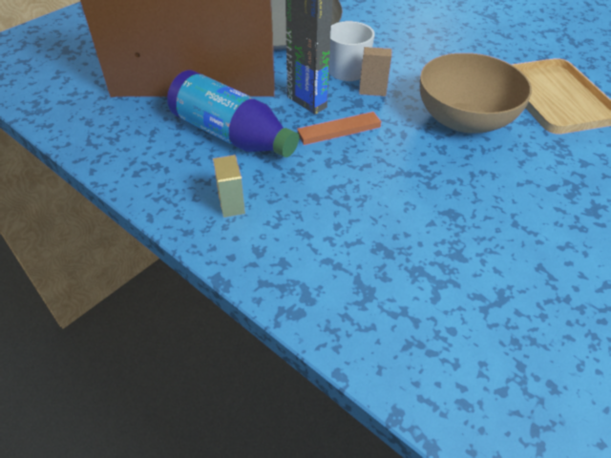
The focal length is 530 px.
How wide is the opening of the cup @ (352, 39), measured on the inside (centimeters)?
5.7 cm
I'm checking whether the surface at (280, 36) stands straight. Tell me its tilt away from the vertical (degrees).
90 deg
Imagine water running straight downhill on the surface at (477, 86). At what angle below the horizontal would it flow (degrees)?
46 deg
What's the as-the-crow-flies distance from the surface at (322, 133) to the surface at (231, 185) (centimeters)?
16.1 cm
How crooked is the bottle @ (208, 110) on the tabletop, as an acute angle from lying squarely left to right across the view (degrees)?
36 deg
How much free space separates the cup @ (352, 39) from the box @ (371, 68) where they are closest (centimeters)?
1.3 cm
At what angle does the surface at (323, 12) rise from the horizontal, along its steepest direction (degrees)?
90 deg
